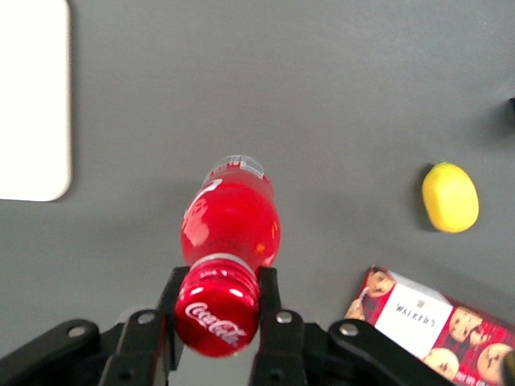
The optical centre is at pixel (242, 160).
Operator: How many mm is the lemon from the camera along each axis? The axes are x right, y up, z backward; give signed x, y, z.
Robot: (233, -35, -422)
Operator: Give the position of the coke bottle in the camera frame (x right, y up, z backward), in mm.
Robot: (-5, -32, -162)
